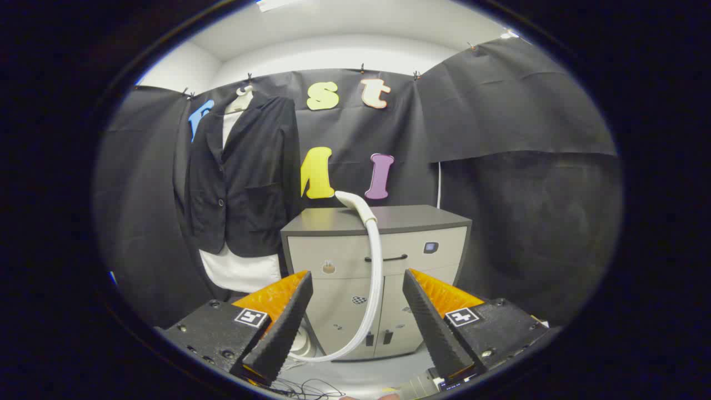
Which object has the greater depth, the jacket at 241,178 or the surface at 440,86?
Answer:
The more distant is the surface at 440,86.
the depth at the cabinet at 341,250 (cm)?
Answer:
That's 41.0 centimeters.
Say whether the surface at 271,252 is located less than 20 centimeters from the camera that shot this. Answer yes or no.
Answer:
No.
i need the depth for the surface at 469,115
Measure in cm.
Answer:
Roughly 60.0 centimeters from the viewpoint.
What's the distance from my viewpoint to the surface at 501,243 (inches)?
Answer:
Approximately 23.1 inches.
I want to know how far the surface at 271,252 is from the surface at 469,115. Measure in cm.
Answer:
About 97.0 centimeters.
